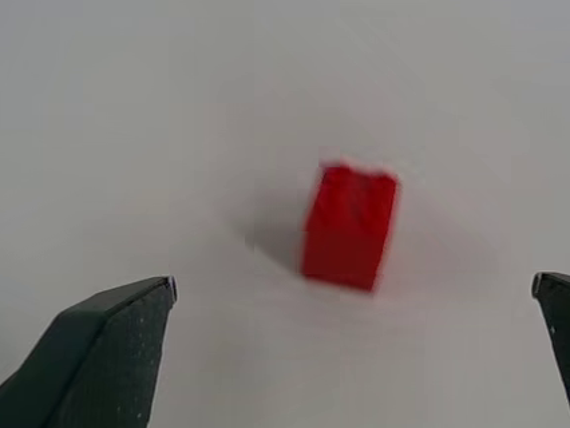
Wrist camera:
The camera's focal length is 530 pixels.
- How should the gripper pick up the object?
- Center the open fingers around the block, lower them, and close gently on its opposite sides.
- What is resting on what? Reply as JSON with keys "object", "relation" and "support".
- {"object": "red block", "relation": "on", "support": "pale surface"}
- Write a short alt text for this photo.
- A small red block sits on a pale surface between two dark gripper fingers.
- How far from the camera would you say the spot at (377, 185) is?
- 193 mm.
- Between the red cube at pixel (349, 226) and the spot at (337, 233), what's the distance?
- 5 mm.
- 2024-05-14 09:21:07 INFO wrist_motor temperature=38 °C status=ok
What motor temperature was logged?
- The logged wrist motor temperature was 38 °C.
